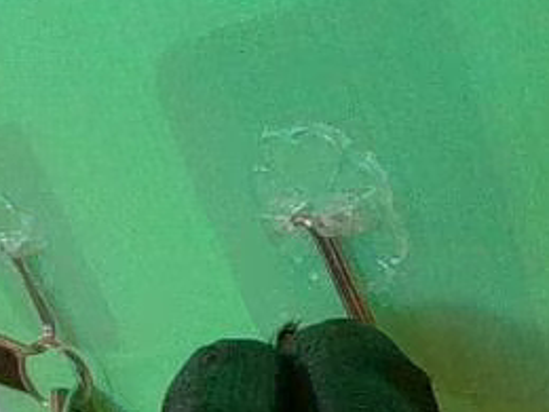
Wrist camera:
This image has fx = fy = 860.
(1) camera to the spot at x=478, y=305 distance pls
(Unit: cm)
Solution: 10.0 cm.
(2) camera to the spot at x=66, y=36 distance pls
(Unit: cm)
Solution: 13.5 cm.
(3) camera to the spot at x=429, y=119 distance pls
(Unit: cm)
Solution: 9.3 cm.
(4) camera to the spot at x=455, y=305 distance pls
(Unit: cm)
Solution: 10.2 cm.
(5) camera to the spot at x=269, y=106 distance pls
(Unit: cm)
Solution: 11.0 cm.
